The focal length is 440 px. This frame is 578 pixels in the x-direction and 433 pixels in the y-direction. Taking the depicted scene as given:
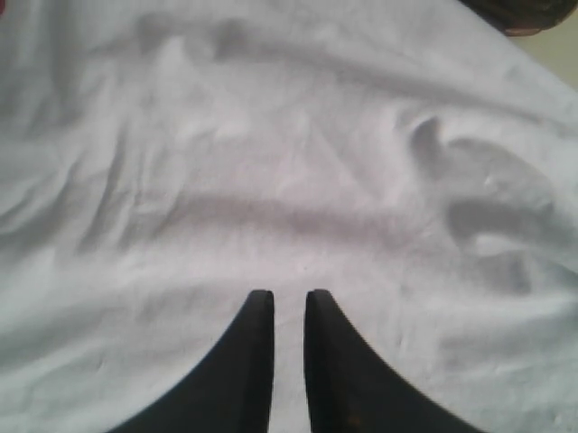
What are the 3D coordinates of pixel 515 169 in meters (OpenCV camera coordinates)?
(0.110, -0.015, 0.217)

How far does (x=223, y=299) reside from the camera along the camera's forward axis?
0.209m

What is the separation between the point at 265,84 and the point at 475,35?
105 millimetres

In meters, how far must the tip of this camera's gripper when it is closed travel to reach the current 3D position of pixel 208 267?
0.096

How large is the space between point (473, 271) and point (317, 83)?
0.383ft

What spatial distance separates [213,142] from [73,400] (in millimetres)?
134

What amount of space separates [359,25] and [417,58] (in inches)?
1.26

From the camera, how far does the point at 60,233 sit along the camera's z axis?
205mm

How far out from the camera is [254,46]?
21.2 centimetres

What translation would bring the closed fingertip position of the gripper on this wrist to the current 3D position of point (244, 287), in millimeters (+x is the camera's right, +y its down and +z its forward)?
(-20, 9, 89)

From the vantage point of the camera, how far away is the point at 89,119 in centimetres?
20.7

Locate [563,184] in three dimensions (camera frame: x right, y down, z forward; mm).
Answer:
(134, -8, 218)

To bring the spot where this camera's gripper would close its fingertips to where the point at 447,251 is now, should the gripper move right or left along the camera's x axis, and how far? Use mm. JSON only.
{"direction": "right", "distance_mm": 77}

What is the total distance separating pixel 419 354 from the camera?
212 mm

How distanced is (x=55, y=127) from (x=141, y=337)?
0.104 metres

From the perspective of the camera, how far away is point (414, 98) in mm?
215

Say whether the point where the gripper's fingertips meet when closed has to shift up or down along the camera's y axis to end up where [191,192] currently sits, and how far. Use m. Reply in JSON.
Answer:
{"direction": "up", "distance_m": 0.036}

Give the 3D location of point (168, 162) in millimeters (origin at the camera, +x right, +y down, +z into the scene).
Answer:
(-56, -18, 208)

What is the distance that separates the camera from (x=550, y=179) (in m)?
0.218

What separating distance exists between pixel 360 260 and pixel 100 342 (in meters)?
0.126

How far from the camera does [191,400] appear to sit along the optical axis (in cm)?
6.8

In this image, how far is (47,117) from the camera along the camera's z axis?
0.206m
